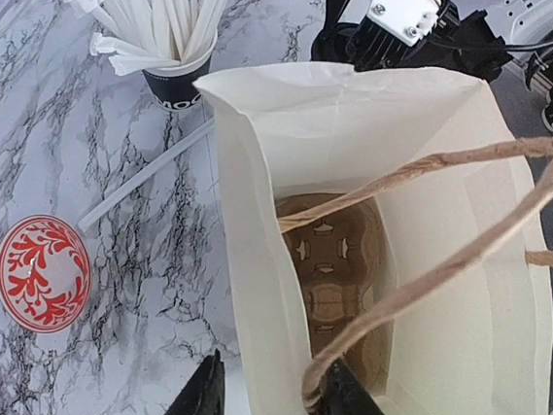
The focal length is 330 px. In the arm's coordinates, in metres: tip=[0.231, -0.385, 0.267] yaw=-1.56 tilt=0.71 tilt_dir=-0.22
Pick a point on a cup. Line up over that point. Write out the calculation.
Cup: pixel (170, 85)
Going straight down, the gripper lands at: (228, 308)
Error right in the picture: about -0.068 m
Error up in the picture: about 0.217 m
Picture right, in the arm's axes = (cos(yaw), sin(yaw)) = (cos(-1.56), sin(-1.56)) = (0.011, -1.000)
Picture up, in the arm's axes = (-sin(yaw), cos(yaw)) = (1.000, 0.011)
Move = error right * picture right + error up * picture up = -0.068 * (0.011, -1.000) + 0.217 * (1.000, 0.011) = (0.216, 0.070) m
Goal = tip + move = (0.231, -0.385) + (0.216, 0.070) = (0.447, -0.315) m
Length of the move = sqrt(0.216^2 + 0.070^2) = 0.227 m
Lined up before the move (within 0.02 m)? 0.227 >= 0.02, so no
